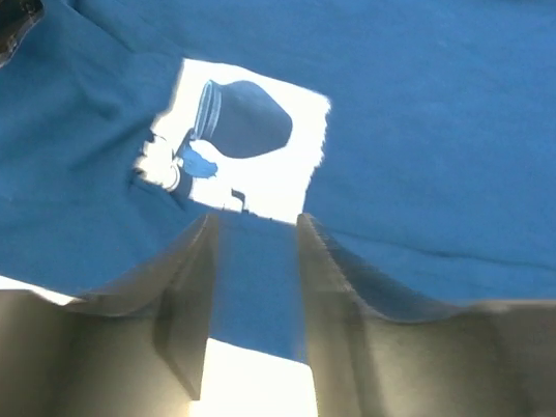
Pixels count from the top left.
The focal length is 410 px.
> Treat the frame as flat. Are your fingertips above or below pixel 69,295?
above
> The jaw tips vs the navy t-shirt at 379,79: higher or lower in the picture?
lower
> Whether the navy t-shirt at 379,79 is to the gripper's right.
yes
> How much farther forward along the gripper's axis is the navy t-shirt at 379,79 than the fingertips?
0.155 meters
